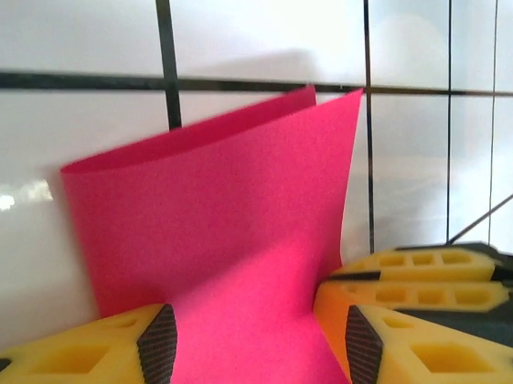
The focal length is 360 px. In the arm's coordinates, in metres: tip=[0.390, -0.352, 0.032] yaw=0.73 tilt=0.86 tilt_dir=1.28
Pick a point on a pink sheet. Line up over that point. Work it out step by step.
Pink sheet: at (211, 218)
Spot straight below the gripper: (218, 302)
Offset right in the image: about -0.005 m
Offset up in the image: about 0.026 m
Image right, in the arm's axes = (cos(yaw), sin(yaw)) = (cos(0.73), sin(0.73)) = (0.745, 0.667)
Image up, in the arm's axes = (-sin(yaw), cos(yaw)) = (-0.667, 0.745)
Move = offset right * image right + offset up * image up = -0.005 * (0.745, 0.667) + 0.026 * (-0.667, 0.745) = (-0.021, 0.016) m
New position = tip + move = (0.390, -0.352) + (-0.021, 0.016) = (0.369, -0.336) m
Length of the move = sqrt((-0.021)^2 + 0.016^2) = 0.026 m
Lined up before the move (within 0.02 m)? 0.026 >= 0.02, so no
